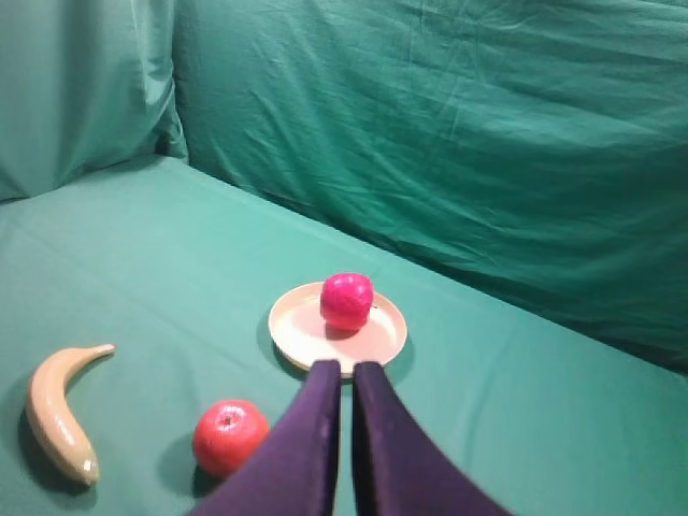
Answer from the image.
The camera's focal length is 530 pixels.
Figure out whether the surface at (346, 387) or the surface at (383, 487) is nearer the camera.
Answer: the surface at (383, 487)
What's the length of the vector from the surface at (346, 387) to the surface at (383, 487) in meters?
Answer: 0.483 m
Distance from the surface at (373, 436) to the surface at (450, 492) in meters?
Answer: 0.017 m
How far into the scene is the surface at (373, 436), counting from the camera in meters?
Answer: 0.086 m
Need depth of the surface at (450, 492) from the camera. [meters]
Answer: 0.072 m
